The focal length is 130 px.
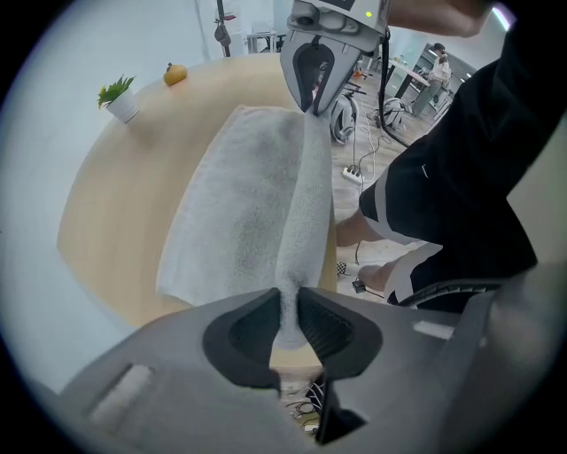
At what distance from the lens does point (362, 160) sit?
3.585 feet

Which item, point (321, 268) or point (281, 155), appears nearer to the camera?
point (321, 268)

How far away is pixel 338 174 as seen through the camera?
1033 mm

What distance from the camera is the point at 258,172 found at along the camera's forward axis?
0.496 ft

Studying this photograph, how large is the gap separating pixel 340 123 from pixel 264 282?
1385 millimetres

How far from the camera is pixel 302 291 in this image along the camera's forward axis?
0.10m

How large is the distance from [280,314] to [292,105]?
1.033 feet

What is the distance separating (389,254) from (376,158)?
36.82 inches

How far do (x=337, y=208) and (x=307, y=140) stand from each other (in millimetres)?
871

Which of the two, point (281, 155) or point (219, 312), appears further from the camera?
point (281, 155)

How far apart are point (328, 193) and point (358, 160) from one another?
4.131 feet

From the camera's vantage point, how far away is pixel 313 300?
0.09 m

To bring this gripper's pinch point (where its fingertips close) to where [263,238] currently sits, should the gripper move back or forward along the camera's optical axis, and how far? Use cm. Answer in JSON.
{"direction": "forward", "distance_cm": 2.1}

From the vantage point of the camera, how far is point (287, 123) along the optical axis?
0.590 feet

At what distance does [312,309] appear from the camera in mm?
84

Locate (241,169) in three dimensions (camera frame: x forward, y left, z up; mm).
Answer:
(151, 54, 66)

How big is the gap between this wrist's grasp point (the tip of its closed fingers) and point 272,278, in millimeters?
24

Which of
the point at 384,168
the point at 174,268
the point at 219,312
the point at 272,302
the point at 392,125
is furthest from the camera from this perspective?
the point at 392,125

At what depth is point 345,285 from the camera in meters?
0.80

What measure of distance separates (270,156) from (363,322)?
18.1cm

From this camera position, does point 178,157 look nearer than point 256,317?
No

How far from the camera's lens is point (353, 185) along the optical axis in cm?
101.2

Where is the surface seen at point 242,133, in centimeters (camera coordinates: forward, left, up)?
(17.0, 6.5, 13.4)

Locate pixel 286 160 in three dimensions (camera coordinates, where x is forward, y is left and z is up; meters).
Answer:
(0.159, 0.000, 0.081)

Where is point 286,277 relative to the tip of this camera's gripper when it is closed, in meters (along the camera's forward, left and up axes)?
(0.003, 0.008, 0.006)

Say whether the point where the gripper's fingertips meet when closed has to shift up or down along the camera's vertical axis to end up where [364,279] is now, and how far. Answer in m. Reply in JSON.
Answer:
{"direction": "down", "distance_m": 0.215}

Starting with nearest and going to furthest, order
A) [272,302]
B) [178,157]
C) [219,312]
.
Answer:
[219,312] → [272,302] → [178,157]
